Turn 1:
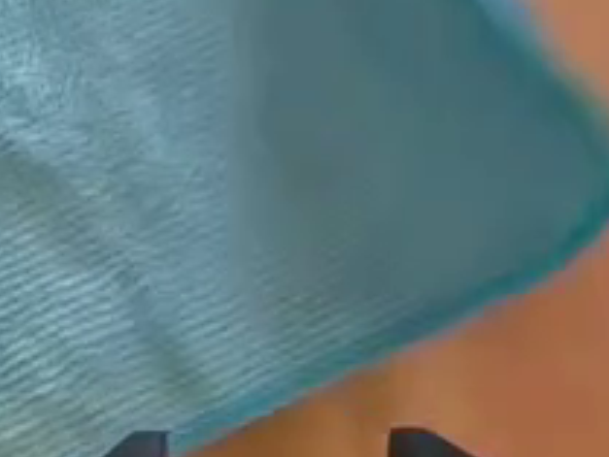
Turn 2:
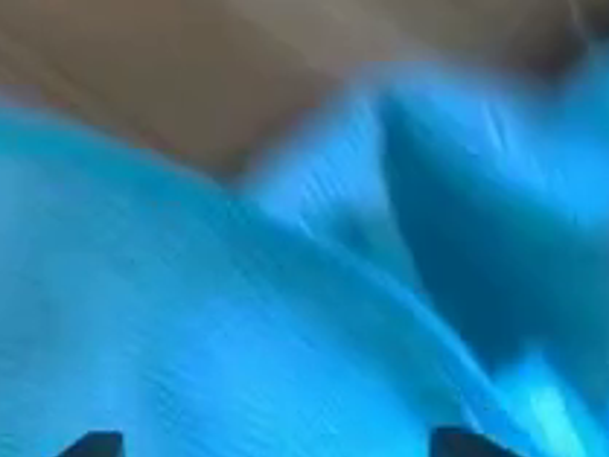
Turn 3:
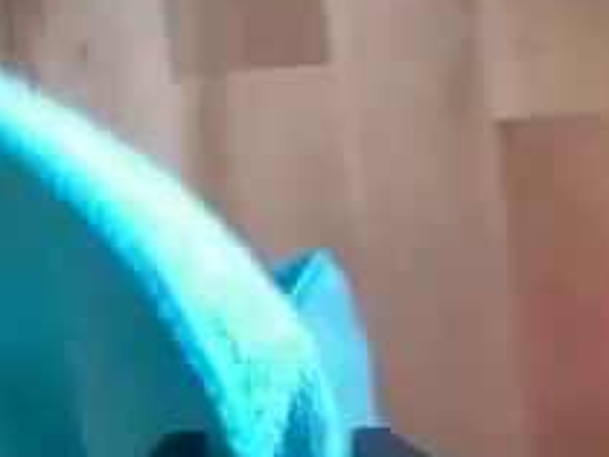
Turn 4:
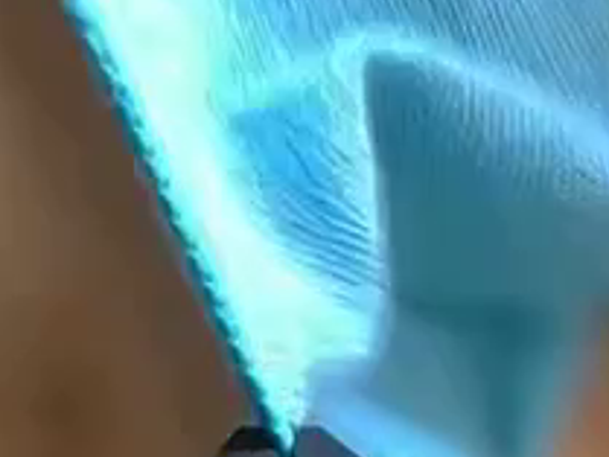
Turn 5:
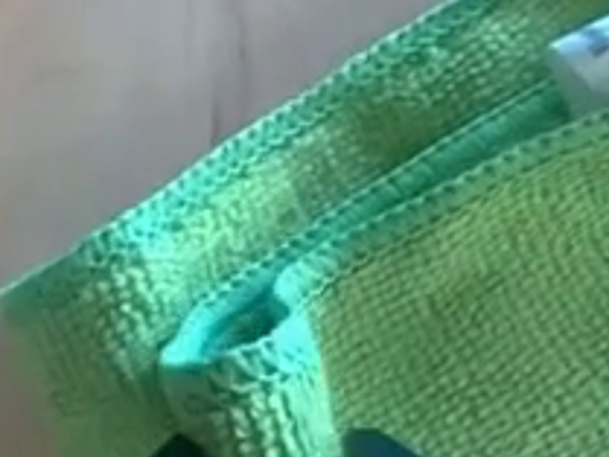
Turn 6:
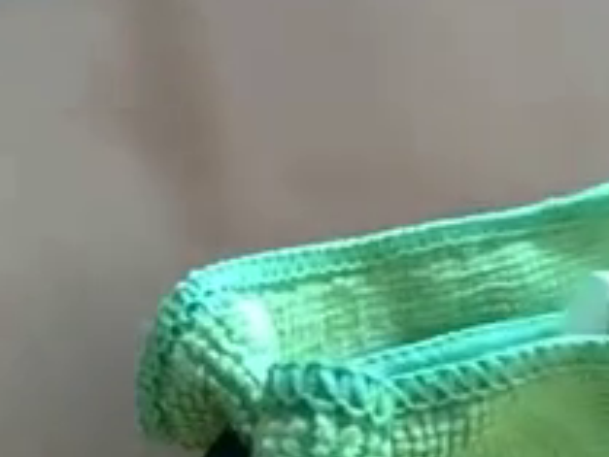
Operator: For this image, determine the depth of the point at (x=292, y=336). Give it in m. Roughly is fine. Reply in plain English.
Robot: The depth at the point at (x=292, y=336) is 0.11 m.
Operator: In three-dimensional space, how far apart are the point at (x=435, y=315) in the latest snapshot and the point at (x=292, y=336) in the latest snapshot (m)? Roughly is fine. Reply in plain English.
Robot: The Euclidean distance from the point at (x=435, y=315) in the latest snapshot to the point at (x=292, y=336) in the latest snapshot measures 0.02 m.
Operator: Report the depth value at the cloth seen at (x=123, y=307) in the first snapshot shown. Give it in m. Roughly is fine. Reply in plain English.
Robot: The distance from the camera to the cloth seen at (x=123, y=307) in the first snapshot shown is 0.15 m.
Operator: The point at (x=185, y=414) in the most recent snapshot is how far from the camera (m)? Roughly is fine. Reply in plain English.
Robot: From where the picture was taken, the point at (x=185, y=414) in the most recent snapshot is about 0.10 m away.
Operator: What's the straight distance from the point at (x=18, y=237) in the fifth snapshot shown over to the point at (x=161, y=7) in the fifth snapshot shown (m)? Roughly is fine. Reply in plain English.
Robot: The actual distance between the point at (x=18, y=237) in the fifth snapshot shown and the point at (x=161, y=7) in the fifth snapshot shown is close to 0.04 m.
